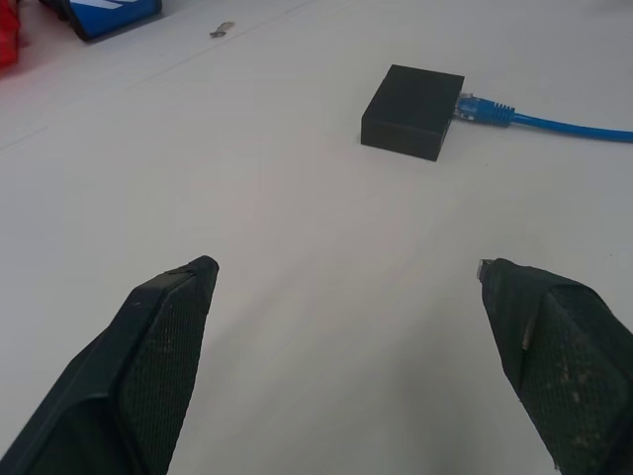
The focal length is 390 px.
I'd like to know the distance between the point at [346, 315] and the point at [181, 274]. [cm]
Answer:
8.0
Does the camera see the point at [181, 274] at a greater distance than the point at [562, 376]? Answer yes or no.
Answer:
yes
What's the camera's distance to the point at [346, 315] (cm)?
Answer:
15.1
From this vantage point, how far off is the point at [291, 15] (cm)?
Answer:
32.6
